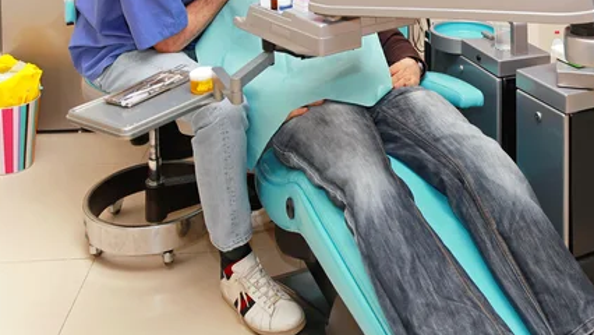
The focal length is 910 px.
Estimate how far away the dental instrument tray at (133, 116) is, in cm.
194.0
